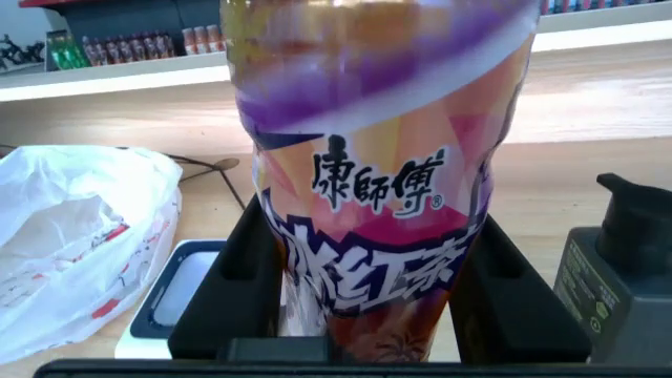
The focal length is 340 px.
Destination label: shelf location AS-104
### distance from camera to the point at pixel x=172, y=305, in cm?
26.1cm, roughly.

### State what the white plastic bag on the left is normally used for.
Carrying items

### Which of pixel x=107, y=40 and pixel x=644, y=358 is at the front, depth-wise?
That would be pixel x=644, y=358.

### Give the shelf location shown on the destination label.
AS-104

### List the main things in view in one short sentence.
A drink bottle with a colourful label, a white plastic bag, a white-and-dark tray-like object, a black object on the right and shelves of small items at the back.

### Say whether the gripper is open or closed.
Partly open, around a bottle

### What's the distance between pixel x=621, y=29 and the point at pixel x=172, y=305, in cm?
It's about 51.3cm.

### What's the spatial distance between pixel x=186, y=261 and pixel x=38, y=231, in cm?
It comes to 26.2cm.

